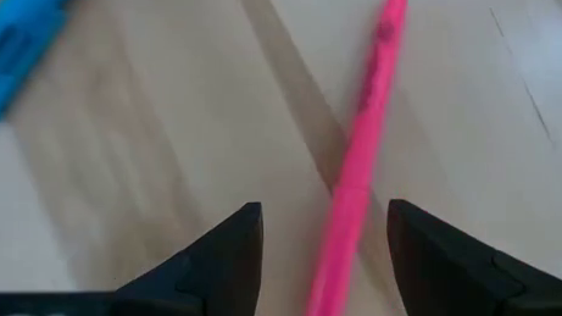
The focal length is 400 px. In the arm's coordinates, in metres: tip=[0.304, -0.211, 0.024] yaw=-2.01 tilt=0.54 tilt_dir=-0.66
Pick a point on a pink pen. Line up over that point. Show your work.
Pink pen: pixel (361, 159)
Going straight down, the gripper lands at: (311, 221)
Error right in the image ≈ 0.016 m
Error up in the image ≈ 0.021 m
Image right, in the arm's axes = (cos(yaw), sin(yaw)) = (cos(-2.01), sin(-2.01)) = (-0.425, -0.905)
Image up, in the arm's axes = (-sin(yaw), cos(yaw)) = (0.905, -0.425)
Move = error right × image right + error up × image up = 0.016 × (-0.425, -0.905) + 0.021 × (0.905, -0.425) = (0.012, -0.023) m
New position = tip + move = (0.304, -0.211) + (0.012, -0.023) = (0.316, -0.234) m
Distance to move = √(0.012² + (-0.023)²) = 0.026 m
Already lined up (within 0.02 m)? 0.026 ≥ 0.02, so no
